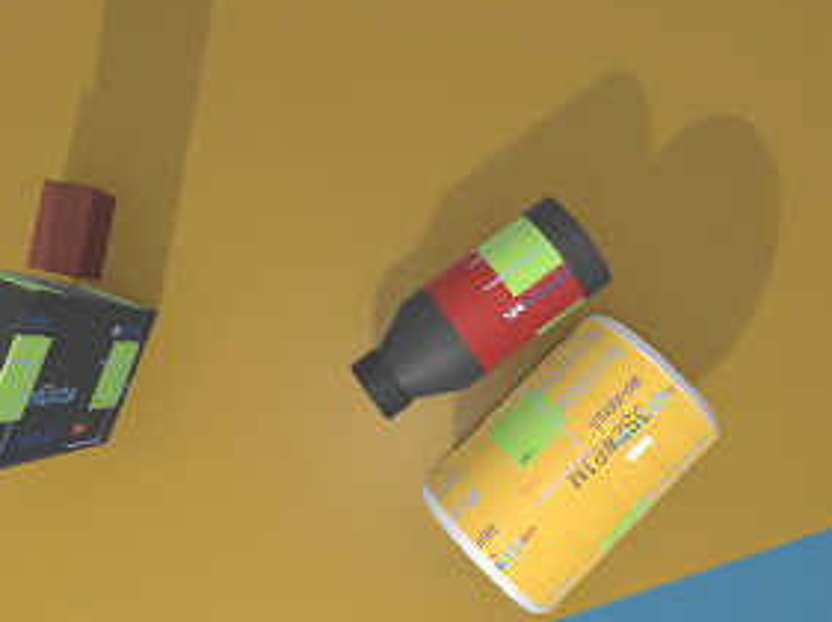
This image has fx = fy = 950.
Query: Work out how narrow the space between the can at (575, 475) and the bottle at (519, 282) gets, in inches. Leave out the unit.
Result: 0.3
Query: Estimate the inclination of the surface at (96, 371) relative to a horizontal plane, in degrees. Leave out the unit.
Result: 90
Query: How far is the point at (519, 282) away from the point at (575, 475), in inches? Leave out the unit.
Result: 3.3
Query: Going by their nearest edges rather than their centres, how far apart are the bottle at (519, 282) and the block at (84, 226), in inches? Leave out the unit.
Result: 5.1
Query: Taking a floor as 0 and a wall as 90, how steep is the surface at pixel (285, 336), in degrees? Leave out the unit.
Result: 0
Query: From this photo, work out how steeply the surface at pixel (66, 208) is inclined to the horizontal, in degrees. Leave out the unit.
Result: 0
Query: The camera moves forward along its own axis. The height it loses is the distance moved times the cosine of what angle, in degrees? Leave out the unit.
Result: 3
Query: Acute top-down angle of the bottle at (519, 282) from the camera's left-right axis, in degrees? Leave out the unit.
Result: 36
